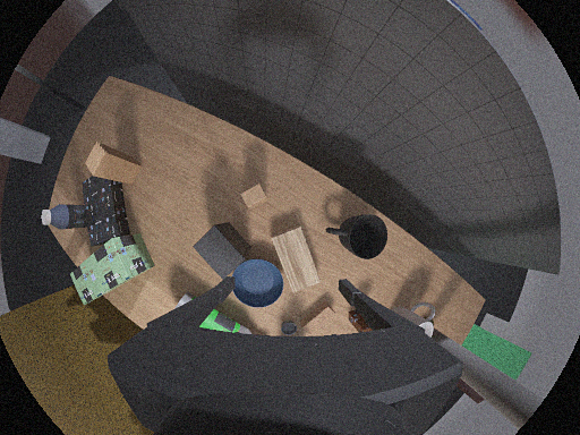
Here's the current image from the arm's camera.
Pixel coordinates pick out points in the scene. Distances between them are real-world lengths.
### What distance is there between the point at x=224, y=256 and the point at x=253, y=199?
8.8 centimeters

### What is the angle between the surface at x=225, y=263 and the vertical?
90 degrees

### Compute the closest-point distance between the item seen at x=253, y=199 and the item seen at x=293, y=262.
5.9 centimeters

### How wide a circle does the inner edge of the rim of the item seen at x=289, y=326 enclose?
2.8 centimeters

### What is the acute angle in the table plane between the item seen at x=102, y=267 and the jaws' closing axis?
28 degrees

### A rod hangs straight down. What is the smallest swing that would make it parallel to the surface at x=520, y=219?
0 degrees

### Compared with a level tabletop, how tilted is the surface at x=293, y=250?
0 degrees

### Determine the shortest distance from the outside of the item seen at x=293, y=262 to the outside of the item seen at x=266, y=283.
0.7 centimeters

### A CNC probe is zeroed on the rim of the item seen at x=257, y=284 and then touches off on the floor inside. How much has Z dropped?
2.3 centimeters

